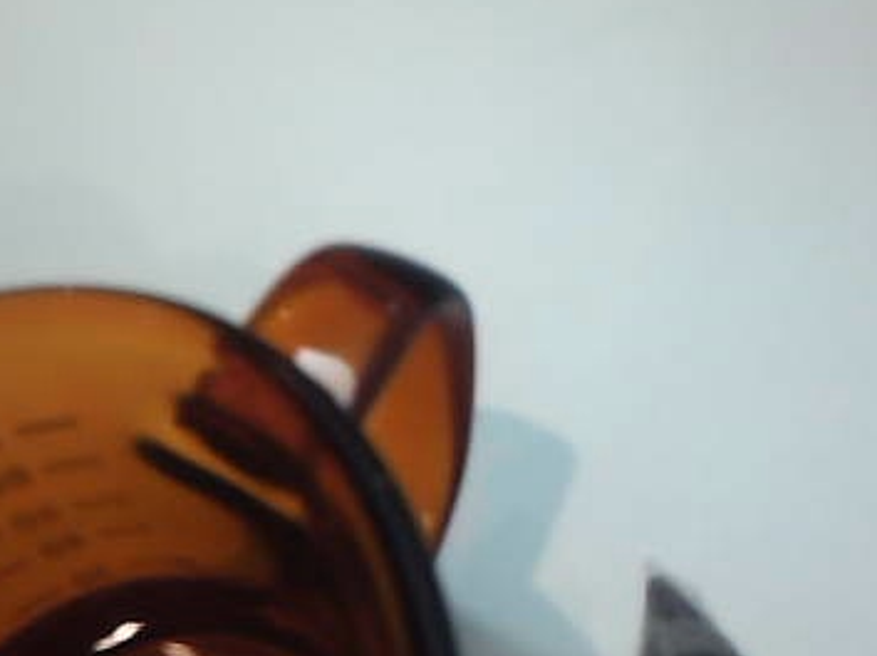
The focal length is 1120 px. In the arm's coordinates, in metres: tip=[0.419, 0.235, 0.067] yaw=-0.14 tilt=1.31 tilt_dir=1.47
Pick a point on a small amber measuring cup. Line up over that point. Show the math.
Small amber measuring cup: at (40, 513)
Going straight down, the gripper lands at: (243, 600)
Error right in the picture ~ -0.016 m
Error up in the picture ~ 0.005 m
Picture right, in the arm's axes = (cos(yaw), sin(yaw)) = (cos(-0.14), sin(-0.14)) = (0.990, -0.140)
Picture up, in the arm's axes = (-sin(yaw), cos(yaw)) = (0.140, 0.990)
Move = error right * picture right + error up * picture up = -0.016 * (0.990, -0.140) + 0.005 * (0.140, 0.990) = (-0.015, 0.007) m
New position = tip + move = (0.419, 0.235) + (-0.015, 0.007) = (0.404, 0.242) m
Distance to move = sqrt((-0.015)**2 + 0.007**2) = 0.017 m
Lined up to begin with (within 0.02 m)? 0.017 < 0.02, so yes
